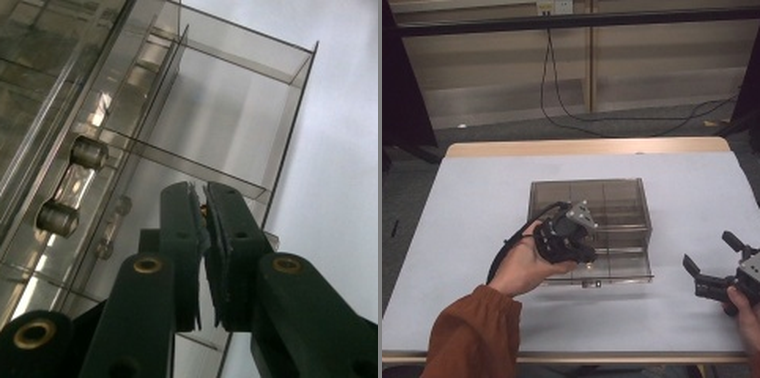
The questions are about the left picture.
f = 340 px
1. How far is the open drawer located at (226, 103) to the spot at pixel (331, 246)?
0.108 m
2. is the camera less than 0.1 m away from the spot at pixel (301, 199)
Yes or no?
no
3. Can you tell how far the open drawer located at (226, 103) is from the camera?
0.224 m
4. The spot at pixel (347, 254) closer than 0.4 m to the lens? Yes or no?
yes
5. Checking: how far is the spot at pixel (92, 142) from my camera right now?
0.118 m
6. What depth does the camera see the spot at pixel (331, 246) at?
0.203 m
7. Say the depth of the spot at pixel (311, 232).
0.204 m
